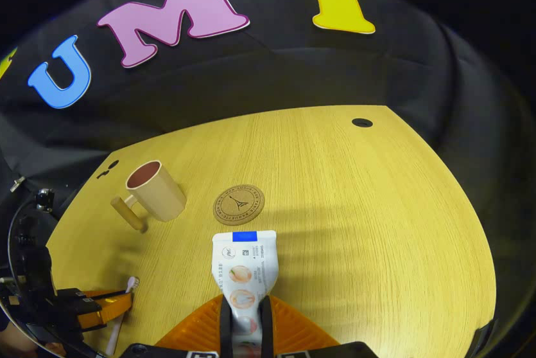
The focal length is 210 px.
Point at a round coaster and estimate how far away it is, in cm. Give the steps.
Pixel: (239, 202)
Endpoints: (213, 213), (263, 196)
Span in pixels = sqrt((263 - 213)^2 + (213 - 196)^2) = 53 px
True span ≈ 8.9 cm
Depth = focal length * true span / span in pixels = 210 * 8.9 / 53 = 35.3 cm
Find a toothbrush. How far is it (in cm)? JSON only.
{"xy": [133, 281], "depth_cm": 28.3}
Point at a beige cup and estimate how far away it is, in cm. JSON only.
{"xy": [153, 188], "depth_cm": 31.4}
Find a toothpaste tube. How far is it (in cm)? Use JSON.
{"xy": [244, 249], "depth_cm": 13.6}
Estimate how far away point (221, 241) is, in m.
0.141
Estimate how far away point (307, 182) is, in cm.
33.2
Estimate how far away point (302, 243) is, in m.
0.261
